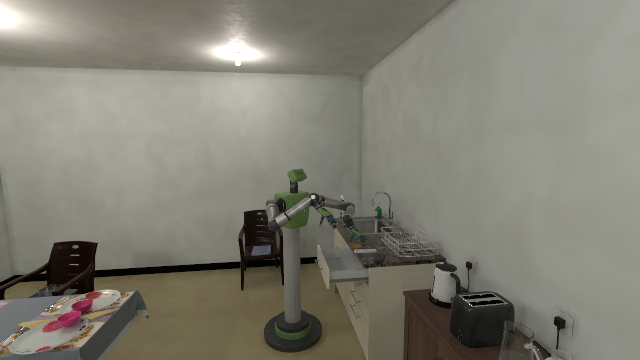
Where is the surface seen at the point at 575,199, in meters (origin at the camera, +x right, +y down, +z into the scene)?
(1.044, 0.080, 1.180)

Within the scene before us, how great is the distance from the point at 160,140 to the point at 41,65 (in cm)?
151.9

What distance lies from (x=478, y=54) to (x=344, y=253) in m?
1.764

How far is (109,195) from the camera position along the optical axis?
378.0 cm

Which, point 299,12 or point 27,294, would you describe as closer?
point 299,12

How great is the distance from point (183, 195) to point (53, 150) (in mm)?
1631

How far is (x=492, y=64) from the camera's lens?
1.616 metres

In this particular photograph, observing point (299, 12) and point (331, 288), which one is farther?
point (331, 288)

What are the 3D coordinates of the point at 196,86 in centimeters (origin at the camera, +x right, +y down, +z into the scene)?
(-161.2, -122.1, 377.3)

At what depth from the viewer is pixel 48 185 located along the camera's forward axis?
3.665 metres

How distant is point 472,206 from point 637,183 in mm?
860

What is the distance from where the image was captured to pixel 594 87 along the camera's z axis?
1.100 m

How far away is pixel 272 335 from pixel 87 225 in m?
2.986

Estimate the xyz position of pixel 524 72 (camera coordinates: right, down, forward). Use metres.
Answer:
(0.997, -0.524, 1.409)

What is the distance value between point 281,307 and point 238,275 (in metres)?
1.038

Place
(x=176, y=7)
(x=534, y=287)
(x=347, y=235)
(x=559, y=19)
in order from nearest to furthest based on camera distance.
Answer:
(x=559, y=19), (x=534, y=287), (x=176, y=7), (x=347, y=235)

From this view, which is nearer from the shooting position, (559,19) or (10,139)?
(559,19)

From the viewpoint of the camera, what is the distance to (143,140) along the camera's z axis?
148.01 inches

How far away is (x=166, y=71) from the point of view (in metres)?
3.702

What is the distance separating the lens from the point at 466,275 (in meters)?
1.888

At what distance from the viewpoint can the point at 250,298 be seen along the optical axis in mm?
3313

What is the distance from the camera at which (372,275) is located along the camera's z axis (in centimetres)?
204.7

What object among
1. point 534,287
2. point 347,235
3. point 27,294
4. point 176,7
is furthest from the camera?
point 27,294
